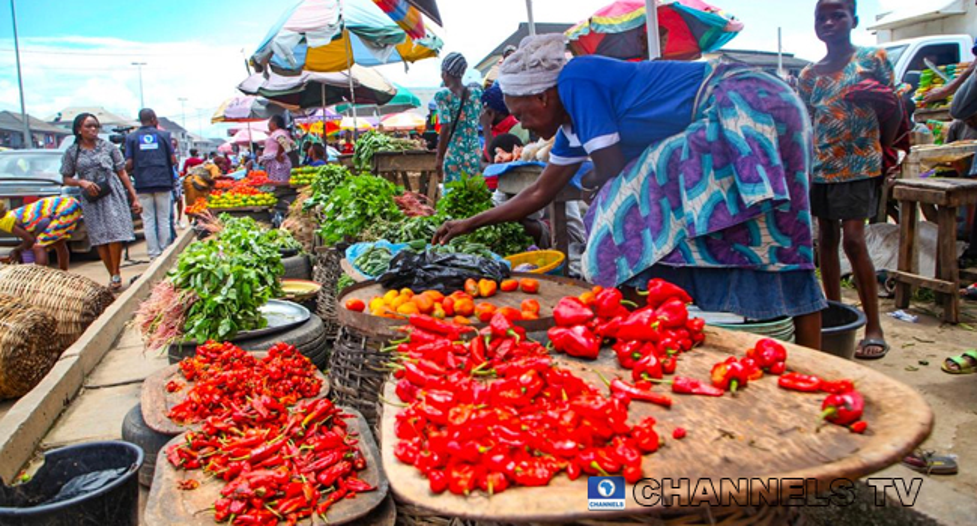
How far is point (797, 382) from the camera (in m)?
1.80
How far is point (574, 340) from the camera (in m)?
2.17
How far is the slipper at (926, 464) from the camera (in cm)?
298.4
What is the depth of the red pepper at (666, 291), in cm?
234.2
